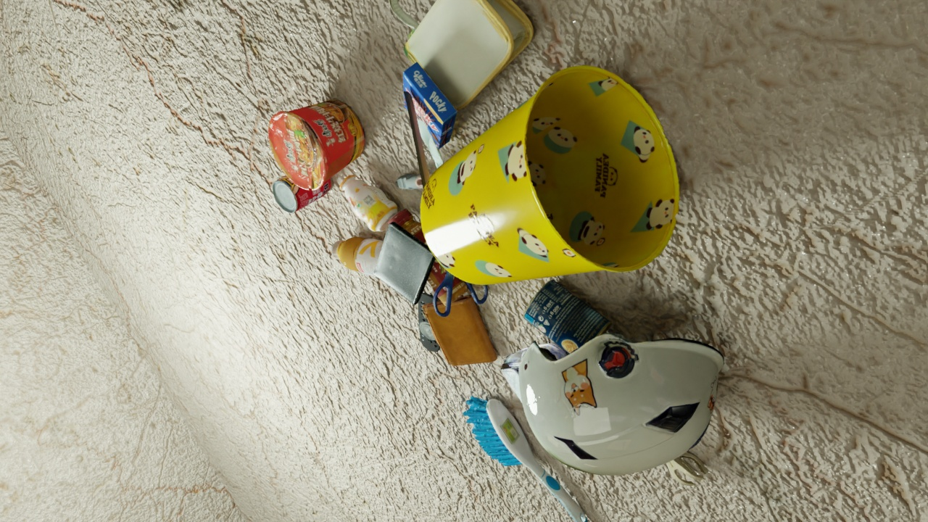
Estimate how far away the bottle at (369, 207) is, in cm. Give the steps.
Opposite edges: (342, 180), (388, 223)
Real span ≈ 11.0 cm
Span in the image = √((388 − 342)² + (223 − 180)²) = 63 px
Focal length ≈ 670 px
Distance = focal length × real span / span in the image = 670 × 11.0 / 63 = 117.0 cm
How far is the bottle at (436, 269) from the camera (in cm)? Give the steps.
Opposite edges: (395, 214), (458, 298)
Real span ≈ 17.9 cm
Span in the image = √((458 − 395)² + (298 − 214)²) = 105 px
Distance = focal length × real span / span in the image = 670 × 17.9 / 105 = 114.2 cm
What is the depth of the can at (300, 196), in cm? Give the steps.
Opposite edges: (271, 185), (330, 188)
Real span ≈ 11.0 cm
Span in the image = √((330 − 271)² + (188 − 185)²) = 59 px
Distance = focal length × real span / span in the image = 670 × 11.0 / 59 = 124.9 cm
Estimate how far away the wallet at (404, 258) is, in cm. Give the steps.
Opposite edges: (392, 223), (414, 304)
Real span ≈ 14.0 cm
Span in the image = √((414 − 392)² + (304 − 223)²) = 84 px
Distance = focal length × real span / span in the image = 670 × 14.0 / 84 = 111.7 cm
